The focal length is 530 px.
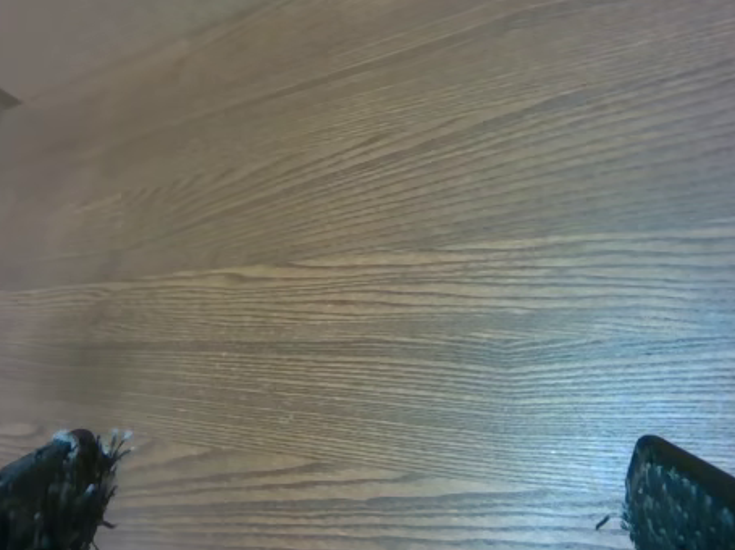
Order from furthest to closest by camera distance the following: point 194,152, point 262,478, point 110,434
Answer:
1. point 194,152
2. point 110,434
3. point 262,478

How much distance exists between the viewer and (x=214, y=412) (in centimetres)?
45.0

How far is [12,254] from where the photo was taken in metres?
0.744

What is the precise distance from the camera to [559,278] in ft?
1.136

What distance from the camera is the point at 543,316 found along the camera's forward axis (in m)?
0.341

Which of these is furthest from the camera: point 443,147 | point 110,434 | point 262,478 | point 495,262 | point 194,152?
point 194,152

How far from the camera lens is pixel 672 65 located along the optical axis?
14.26 inches

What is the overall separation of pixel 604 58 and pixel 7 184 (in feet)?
2.907

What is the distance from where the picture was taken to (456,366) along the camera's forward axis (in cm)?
35.9

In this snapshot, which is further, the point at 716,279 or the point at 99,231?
the point at 99,231

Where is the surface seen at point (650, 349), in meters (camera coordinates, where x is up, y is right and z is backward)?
(-0.044, 0.166, -0.304)

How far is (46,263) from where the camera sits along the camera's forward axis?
686 millimetres

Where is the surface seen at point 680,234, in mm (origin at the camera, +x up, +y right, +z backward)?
(25, 194, -318)

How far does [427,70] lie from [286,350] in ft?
0.928

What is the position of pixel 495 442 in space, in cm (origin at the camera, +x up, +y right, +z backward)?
(-10.5, 8.0, -32.8)

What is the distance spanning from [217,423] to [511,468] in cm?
24.8

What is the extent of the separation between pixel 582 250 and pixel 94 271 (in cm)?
54.3

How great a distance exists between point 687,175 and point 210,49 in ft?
1.943

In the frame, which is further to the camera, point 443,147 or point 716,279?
point 443,147

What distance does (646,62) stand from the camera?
373 mm

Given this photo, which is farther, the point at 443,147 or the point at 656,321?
the point at 443,147

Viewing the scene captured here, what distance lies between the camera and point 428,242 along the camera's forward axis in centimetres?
40.7

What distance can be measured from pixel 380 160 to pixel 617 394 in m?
0.271
